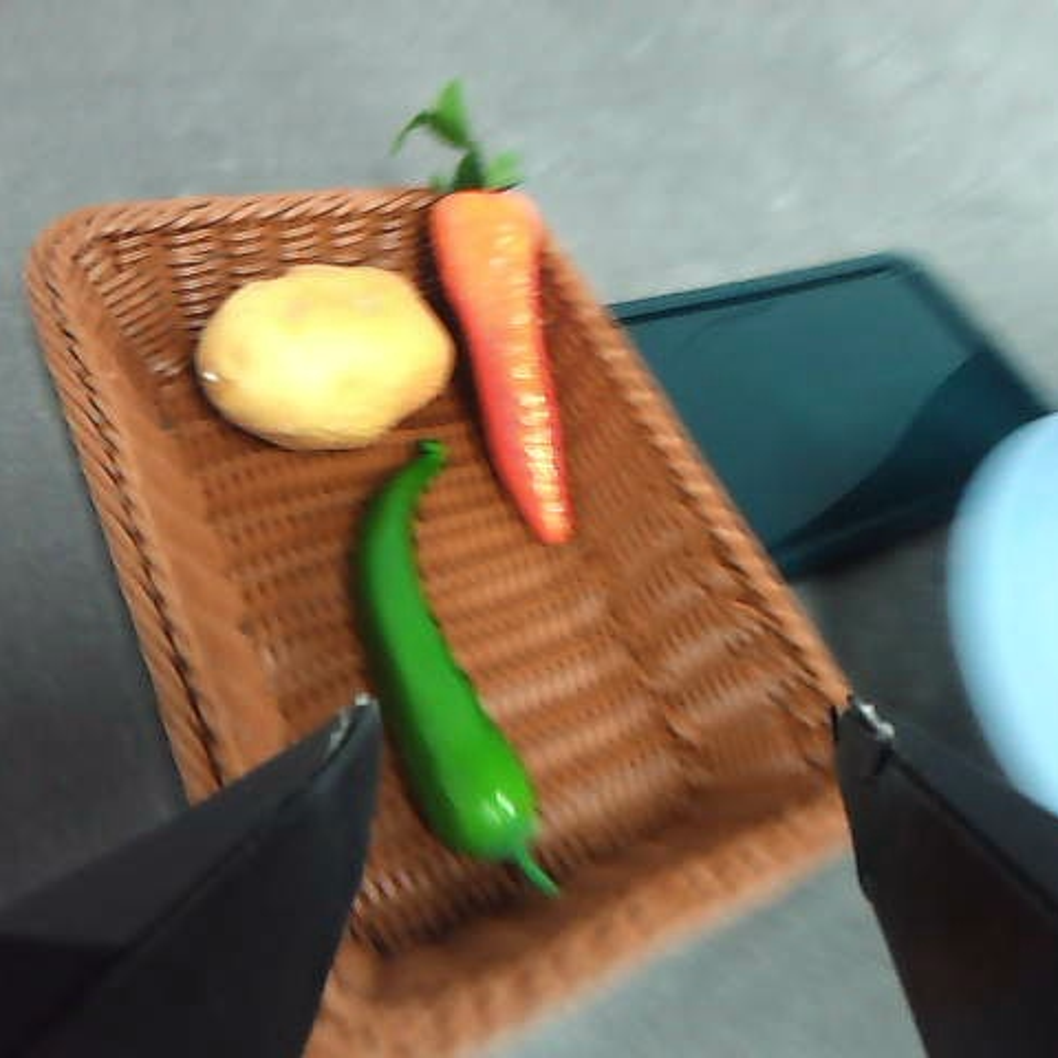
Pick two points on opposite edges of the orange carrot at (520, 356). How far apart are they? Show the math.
Physical size ≈ 17.4 cm
Opposite edges: (440, 94), (572, 527)
Size in the image = √((572 - 440)² + (527 - 94)²) = 453 px
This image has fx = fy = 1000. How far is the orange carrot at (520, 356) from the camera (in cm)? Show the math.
Depth = focal length × physical size / size in the image = 1000 × 17.4 / 453 = 38.4 cm
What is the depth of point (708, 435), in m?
0.460
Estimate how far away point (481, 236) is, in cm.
37.8
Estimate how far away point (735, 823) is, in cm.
31.6
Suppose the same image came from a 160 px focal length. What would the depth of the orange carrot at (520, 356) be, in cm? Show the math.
Depth = focal length × physical size / size in the image = 160 × 17.4 / 453 = 6.1 cm
